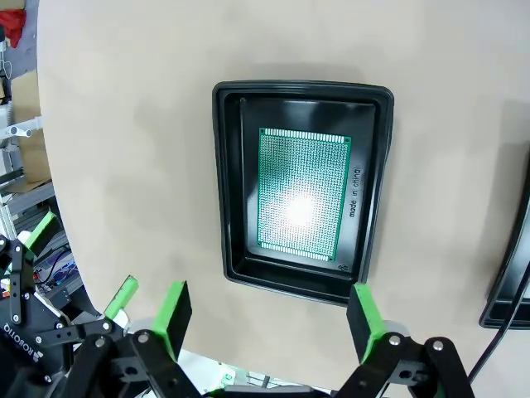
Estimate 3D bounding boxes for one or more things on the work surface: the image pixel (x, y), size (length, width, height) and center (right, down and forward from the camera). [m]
black plastic tray: [363, 113]; [0.189, 0.140, 0.031]; [0.028, -0.004, 0.254] m

